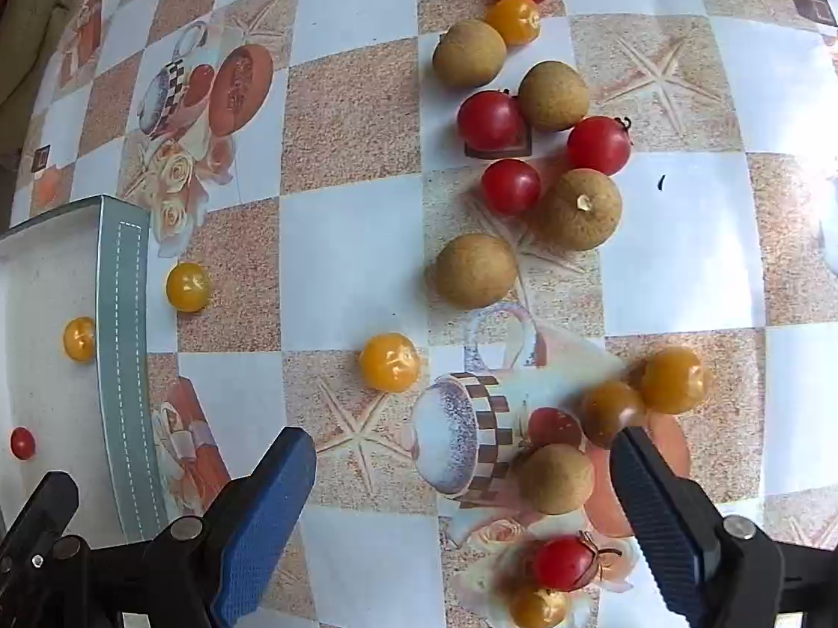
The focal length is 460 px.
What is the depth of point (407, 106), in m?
0.172
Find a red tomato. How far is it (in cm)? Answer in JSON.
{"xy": [511, 186], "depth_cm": 14.7}
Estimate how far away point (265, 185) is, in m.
0.185
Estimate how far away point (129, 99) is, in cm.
21.2
